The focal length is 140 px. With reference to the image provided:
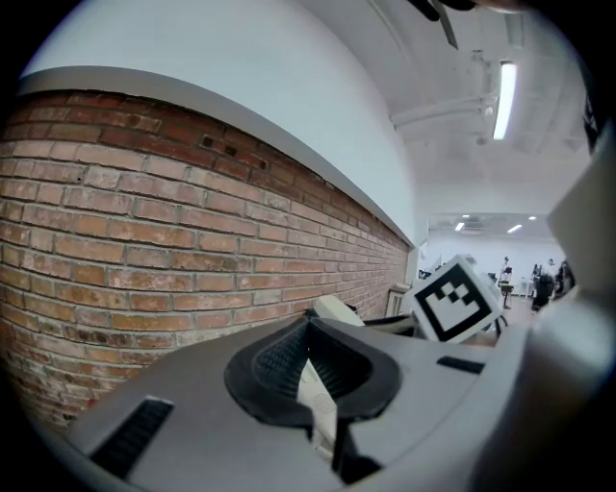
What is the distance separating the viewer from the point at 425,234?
2.43 meters

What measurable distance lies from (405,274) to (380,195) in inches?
90.58

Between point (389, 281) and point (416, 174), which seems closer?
point (389, 281)

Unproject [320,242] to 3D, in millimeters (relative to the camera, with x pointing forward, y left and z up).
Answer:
(698, -57, 17)

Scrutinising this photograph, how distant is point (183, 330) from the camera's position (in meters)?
0.31

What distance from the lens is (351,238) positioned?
35.90 inches

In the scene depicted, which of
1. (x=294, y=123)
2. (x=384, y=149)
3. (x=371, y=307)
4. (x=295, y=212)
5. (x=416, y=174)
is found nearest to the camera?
(x=294, y=123)

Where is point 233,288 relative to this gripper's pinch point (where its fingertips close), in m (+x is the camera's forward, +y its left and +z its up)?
(0.311, 0.245, -0.082)

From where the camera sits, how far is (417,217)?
254.3 cm

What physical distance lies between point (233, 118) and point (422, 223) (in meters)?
3.33

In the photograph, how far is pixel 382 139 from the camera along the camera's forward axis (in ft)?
3.32

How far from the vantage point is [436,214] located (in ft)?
7.91

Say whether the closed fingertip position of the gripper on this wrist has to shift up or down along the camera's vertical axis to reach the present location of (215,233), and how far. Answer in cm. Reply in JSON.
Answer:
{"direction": "up", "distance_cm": 9.2}

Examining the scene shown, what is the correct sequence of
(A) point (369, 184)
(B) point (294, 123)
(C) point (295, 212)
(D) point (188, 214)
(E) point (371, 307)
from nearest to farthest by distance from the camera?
(D) point (188, 214) < (B) point (294, 123) < (C) point (295, 212) < (A) point (369, 184) < (E) point (371, 307)

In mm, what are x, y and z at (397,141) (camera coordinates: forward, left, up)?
(1465, -1146, 1355)

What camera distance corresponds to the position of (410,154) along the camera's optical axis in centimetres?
226.1

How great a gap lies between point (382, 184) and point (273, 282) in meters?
0.97

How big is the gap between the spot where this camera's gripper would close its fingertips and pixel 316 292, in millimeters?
611

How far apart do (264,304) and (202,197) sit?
406 mm

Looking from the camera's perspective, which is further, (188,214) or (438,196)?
(438,196)

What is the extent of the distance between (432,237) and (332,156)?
7554 millimetres

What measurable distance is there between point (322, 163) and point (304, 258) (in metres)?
0.40

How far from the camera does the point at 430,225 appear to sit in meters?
5.49

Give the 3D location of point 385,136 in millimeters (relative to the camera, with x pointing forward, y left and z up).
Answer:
(1087, -730, 1038)

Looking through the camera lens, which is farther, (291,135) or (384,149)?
(384,149)

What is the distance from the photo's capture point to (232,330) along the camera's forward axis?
415mm

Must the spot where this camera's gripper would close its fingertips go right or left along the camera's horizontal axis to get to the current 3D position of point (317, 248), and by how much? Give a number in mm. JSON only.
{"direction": "right", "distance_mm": 34}
